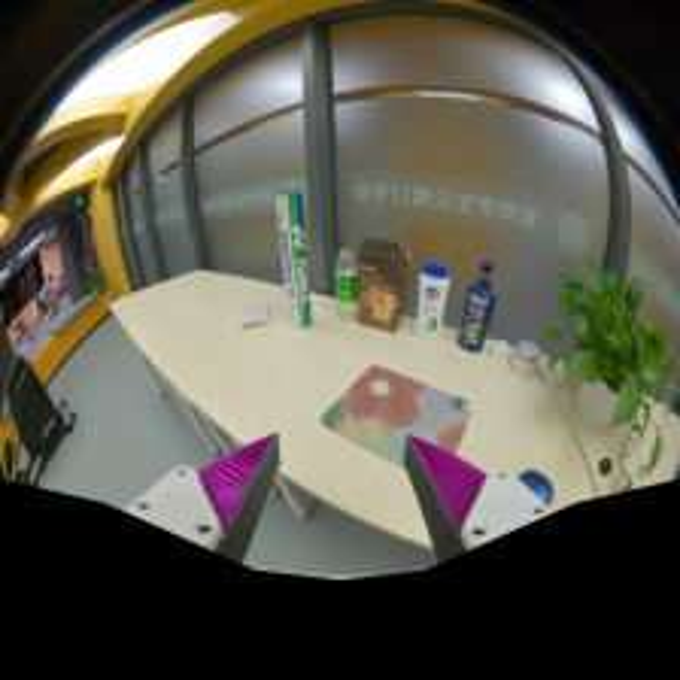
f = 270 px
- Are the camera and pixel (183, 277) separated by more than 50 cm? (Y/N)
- Y
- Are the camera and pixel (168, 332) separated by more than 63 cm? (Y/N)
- Y
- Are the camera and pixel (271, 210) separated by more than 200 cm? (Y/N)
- N
